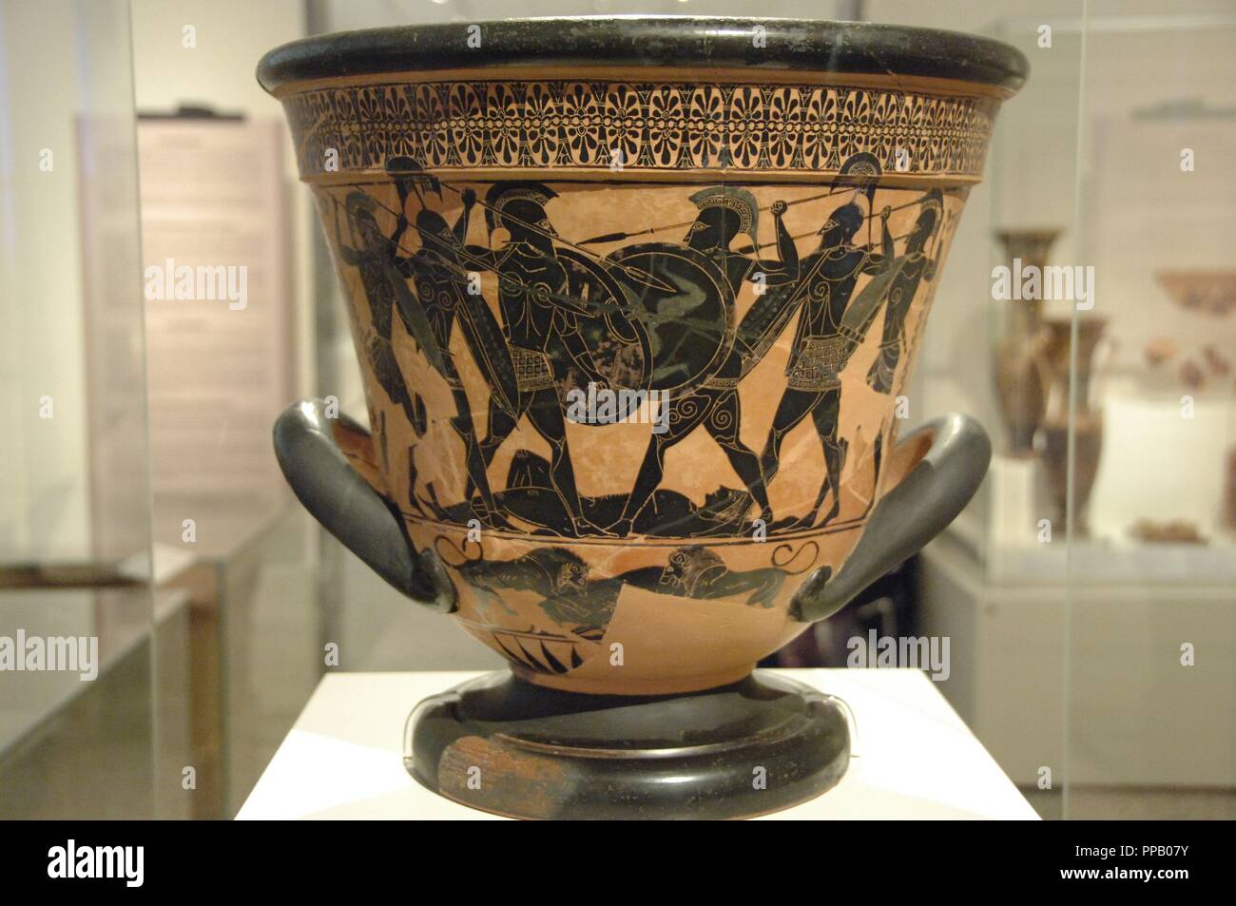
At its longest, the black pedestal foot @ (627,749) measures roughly 26.3 cm.
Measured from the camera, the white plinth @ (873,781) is 117.1 cm away.
